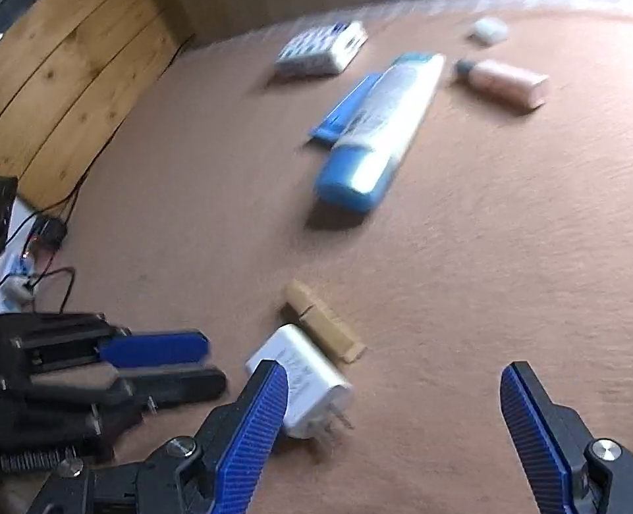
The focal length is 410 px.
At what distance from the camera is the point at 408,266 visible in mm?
203

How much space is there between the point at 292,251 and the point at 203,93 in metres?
0.304

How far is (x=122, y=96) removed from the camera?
0.560 metres

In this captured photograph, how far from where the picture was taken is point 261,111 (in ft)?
1.161

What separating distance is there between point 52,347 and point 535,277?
0.229m

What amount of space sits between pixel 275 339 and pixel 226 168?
0.617ft

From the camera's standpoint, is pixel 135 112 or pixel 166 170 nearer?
pixel 166 170

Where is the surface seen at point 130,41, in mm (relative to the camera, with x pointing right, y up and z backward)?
(-318, 341, -546)

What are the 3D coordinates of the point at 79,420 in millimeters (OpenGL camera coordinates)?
(-90, -58, -123)

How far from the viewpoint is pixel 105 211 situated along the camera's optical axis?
0.437 meters

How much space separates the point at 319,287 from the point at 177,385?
96 mm

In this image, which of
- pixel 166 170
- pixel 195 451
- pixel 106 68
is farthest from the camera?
pixel 106 68

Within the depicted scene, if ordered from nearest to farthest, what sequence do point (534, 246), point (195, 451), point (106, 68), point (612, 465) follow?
point (612, 465)
point (195, 451)
point (534, 246)
point (106, 68)

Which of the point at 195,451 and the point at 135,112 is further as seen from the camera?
the point at 135,112

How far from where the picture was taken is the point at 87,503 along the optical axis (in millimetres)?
62

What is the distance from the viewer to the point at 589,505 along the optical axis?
0.053 metres

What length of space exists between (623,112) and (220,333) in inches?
11.04

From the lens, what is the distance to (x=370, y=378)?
0.184 meters

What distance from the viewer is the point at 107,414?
133 mm

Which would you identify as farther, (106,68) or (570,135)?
(106,68)

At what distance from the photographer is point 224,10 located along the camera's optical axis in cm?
48.6

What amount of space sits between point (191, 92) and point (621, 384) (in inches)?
20.47

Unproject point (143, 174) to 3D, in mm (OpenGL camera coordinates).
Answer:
(-199, 92, -426)
